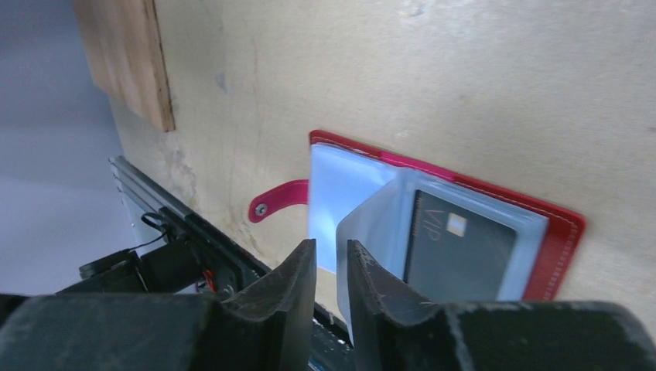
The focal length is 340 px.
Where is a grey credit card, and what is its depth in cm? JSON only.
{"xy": [461, 243], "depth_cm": 16.8}
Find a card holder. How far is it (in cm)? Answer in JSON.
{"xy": [353, 165], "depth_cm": 20.4}
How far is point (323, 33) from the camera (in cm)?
19.4
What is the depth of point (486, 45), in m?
0.140
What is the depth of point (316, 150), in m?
0.221
